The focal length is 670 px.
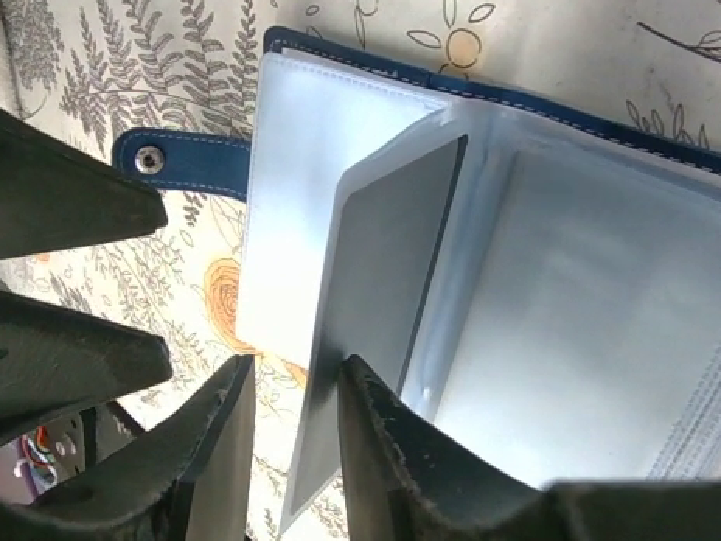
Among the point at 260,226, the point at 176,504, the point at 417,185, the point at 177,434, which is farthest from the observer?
the point at 260,226

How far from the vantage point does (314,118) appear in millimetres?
183

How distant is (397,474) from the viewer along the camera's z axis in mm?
80

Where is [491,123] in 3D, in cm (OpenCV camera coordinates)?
(2.9, -3.3, 15.6)

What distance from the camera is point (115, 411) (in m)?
0.366

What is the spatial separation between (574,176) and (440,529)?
0.112 metres

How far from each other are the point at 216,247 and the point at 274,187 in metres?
0.067

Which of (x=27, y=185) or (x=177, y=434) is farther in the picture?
(x=27, y=185)

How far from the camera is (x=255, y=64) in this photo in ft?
0.697

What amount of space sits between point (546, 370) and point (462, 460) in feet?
0.266

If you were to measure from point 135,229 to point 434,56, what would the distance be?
0.091 meters

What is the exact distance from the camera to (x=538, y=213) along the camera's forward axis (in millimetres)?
152

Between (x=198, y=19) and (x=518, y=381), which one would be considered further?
(x=198, y=19)

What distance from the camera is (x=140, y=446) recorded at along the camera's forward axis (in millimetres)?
90

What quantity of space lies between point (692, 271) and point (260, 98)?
4.68 inches

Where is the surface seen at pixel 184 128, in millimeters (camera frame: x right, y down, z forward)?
(-66, -53, 246)

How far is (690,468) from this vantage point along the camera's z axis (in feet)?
0.482

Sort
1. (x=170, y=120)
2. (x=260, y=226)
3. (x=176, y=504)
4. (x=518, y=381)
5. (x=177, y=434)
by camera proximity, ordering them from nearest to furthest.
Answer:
1. (x=176, y=504)
2. (x=177, y=434)
3. (x=518, y=381)
4. (x=260, y=226)
5. (x=170, y=120)

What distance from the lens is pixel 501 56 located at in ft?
0.524

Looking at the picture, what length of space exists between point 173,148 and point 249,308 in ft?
0.196

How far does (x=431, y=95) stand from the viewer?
0.165 m

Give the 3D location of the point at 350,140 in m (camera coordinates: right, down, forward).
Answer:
(-0.003, -0.034, 0.178)

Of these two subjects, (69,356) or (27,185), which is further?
(27,185)
